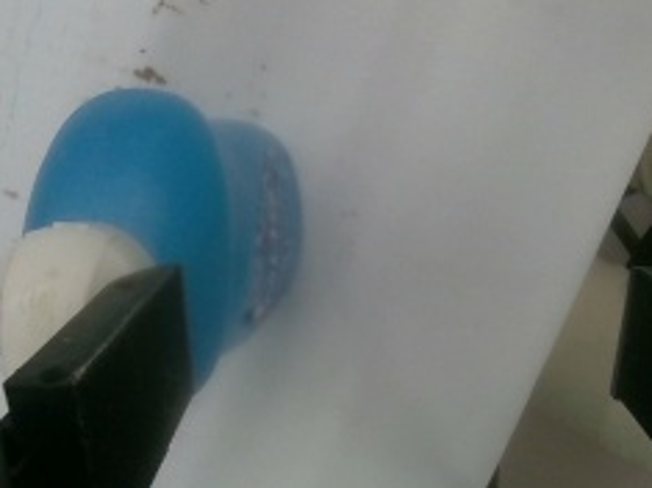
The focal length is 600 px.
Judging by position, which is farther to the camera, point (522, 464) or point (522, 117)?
point (522, 464)

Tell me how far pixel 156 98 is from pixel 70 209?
37 millimetres

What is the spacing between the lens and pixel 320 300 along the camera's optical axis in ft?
1.013

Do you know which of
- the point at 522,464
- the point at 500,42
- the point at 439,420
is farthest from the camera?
the point at 522,464

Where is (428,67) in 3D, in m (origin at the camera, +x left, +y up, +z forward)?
(-0.049, 0.084, 0.293)

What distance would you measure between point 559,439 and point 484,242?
2.574ft

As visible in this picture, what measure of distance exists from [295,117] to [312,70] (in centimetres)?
2.4

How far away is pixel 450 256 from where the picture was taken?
302 mm

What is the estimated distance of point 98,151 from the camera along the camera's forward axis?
0.473ft

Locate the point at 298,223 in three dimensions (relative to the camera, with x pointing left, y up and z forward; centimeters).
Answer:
(1.4, 1.0, 30.5)

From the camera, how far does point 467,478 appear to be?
1.028 feet

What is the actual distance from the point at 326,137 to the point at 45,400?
0.245 metres

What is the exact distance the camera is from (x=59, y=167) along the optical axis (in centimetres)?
14.5

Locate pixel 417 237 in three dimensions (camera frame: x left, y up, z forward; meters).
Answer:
(-0.046, 0.003, 0.302)

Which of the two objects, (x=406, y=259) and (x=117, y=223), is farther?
(x=406, y=259)

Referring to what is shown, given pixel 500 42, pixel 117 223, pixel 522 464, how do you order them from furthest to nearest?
pixel 522 464, pixel 500 42, pixel 117 223

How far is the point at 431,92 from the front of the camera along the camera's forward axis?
294mm

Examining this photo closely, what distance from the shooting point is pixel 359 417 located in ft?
1.030

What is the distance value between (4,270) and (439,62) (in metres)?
0.235

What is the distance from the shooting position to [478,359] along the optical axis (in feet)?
1.005

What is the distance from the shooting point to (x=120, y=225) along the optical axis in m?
0.135

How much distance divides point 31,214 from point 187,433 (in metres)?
0.208
